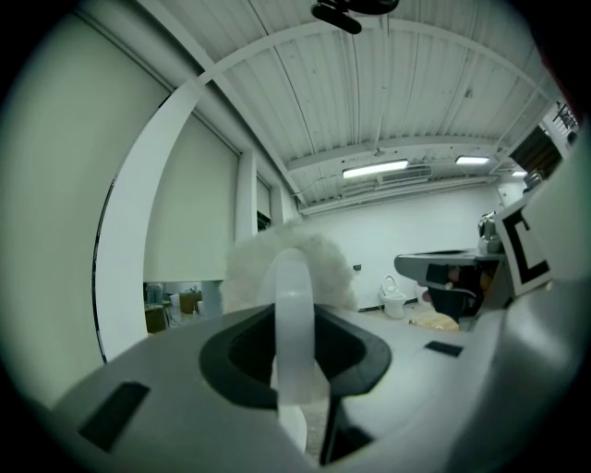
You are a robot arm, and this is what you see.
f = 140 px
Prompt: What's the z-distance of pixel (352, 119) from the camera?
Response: Pixel (352, 119) sits about 1446 millimetres away.

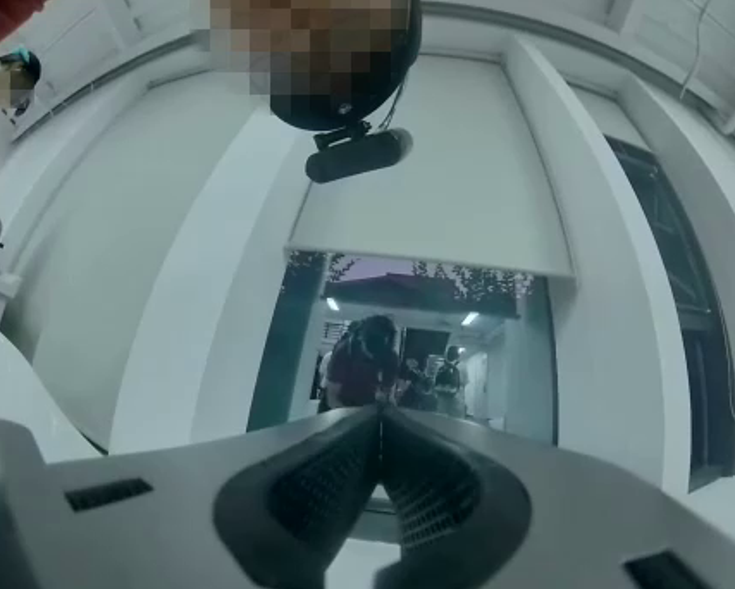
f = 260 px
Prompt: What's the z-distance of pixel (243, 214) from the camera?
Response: Pixel (243, 214) sits about 520 millimetres away.

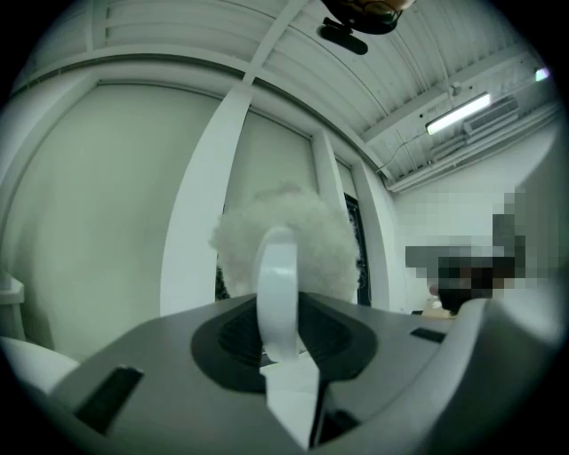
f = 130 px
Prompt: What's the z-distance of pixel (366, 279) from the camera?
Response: Pixel (366, 279) sits about 1387 millimetres away.

